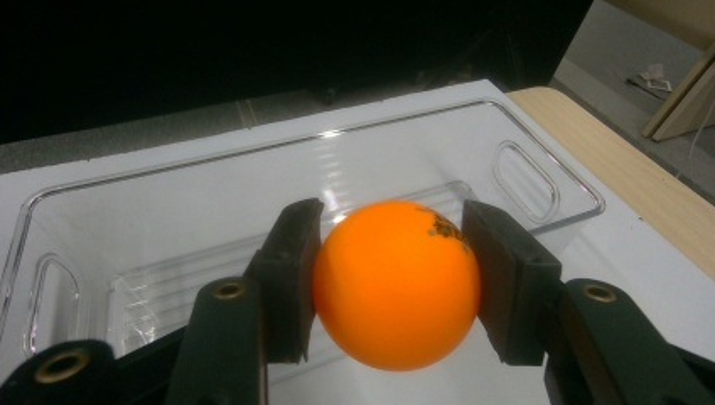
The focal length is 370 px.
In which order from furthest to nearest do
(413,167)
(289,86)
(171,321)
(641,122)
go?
1. (641,122)
2. (289,86)
3. (413,167)
4. (171,321)

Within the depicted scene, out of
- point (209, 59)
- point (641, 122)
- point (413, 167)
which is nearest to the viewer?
point (413, 167)

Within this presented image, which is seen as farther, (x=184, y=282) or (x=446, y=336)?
(x=184, y=282)

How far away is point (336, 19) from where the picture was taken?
112.6cm

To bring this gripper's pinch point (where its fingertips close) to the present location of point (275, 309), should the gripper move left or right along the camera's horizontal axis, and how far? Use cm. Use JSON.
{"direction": "left", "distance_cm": 2.3}

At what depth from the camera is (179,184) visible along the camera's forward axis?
0.627 ft

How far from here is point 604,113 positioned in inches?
61.99

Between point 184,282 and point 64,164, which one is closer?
point 184,282

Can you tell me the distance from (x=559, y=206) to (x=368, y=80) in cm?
127.1

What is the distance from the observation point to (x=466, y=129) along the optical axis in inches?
9.43

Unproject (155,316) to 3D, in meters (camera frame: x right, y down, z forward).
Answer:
(-0.112, 0.064, 0.203)

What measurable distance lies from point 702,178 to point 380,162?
163.3cm

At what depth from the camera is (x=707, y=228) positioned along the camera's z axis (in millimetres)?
290

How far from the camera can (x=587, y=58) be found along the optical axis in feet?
6.153

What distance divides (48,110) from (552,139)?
131.4 centimetres

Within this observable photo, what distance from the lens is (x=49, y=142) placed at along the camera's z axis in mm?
1194

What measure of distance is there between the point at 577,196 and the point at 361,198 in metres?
0.132

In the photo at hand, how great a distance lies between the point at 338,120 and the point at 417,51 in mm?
1130

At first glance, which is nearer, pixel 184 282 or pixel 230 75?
pixel 184 282

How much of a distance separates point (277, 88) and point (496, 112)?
1168mm

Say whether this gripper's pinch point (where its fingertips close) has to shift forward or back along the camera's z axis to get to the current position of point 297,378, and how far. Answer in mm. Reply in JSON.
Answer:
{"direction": "forward", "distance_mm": 75}

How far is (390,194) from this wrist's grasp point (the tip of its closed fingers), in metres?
0.160

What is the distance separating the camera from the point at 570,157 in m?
0.305

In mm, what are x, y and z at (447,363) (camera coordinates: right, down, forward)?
(49, 86, 195)

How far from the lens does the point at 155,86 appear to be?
110.7 centimetres

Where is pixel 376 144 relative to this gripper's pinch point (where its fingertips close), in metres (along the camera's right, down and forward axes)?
(0.003, -0.042, 0.110)

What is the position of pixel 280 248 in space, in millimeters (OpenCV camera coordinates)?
(-14, 8, 65)
